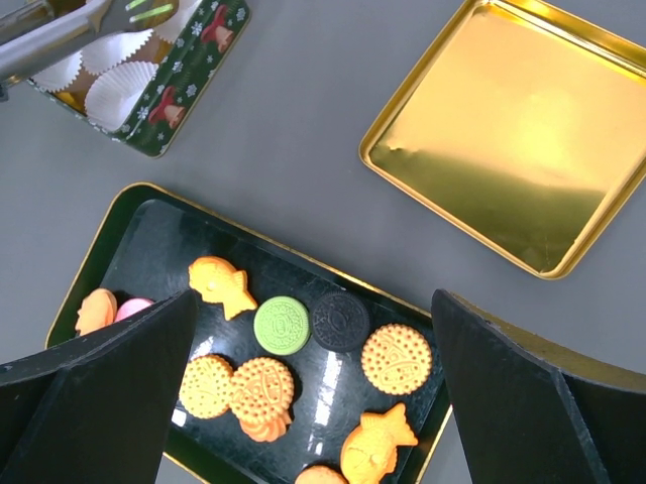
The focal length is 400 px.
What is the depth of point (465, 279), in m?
0.29
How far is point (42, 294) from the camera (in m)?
0.37
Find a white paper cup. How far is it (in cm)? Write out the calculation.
Position in the image: (115, 93)
Edges: (96, 123), (134, 61)
Size in pixels = sqrt((134 - 96)^2 + (123 - 61)^2) = 73 px
Actual size: about 6.4 cm
Depth = focal length * actual size / size in pixels = 400 * 6.4 / 73 = 35.1 cm
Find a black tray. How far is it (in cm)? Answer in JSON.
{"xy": [153, 232], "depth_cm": 34.9}
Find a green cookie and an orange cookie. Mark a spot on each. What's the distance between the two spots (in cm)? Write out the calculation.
Green cookie: at (281, 327), depth: about 30.2 cm
Orange cookie: at (396, 358), depth: about 27.8 cm
Offset in the image plane: about 8.5 cm
Depth offset = 30.2 - 27.8 = 2.4 cm
Total distance = sqrt(offset in the image plane^2 + depth offset^2) = sqrt(8.5^2 + 2.4^2) = 8.8 cm
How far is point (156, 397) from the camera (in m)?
0.11
